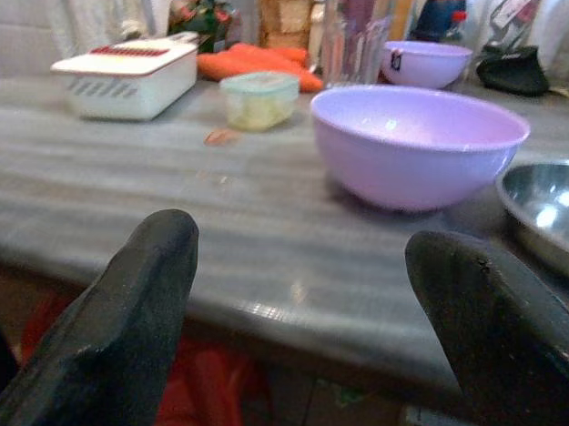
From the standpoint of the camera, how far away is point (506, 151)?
20.2cm

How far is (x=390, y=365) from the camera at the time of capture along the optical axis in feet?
0.532

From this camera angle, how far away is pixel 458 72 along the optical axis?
54.9 cm

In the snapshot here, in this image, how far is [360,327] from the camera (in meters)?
0.168

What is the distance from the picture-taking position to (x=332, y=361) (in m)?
0.172

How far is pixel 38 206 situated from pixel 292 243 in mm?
174

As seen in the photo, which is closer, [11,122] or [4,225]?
[4,225]

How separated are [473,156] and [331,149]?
0.266 feet

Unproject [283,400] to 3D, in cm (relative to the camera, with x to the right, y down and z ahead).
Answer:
(-0.2, 45.2, 88.3)

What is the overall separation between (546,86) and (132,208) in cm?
65.4

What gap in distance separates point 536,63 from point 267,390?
2.598ft

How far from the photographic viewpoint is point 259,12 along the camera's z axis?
68.0 cm

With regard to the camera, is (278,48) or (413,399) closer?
(413,399)

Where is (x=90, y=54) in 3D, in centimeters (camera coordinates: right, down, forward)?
(-22.0, -18.0, 41.3)

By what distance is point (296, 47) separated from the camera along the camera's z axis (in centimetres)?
67.3

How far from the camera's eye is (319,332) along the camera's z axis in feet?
0.555

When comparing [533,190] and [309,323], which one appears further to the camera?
[533,190]

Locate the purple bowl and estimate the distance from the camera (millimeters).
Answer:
(415, 145), 193 millimeters
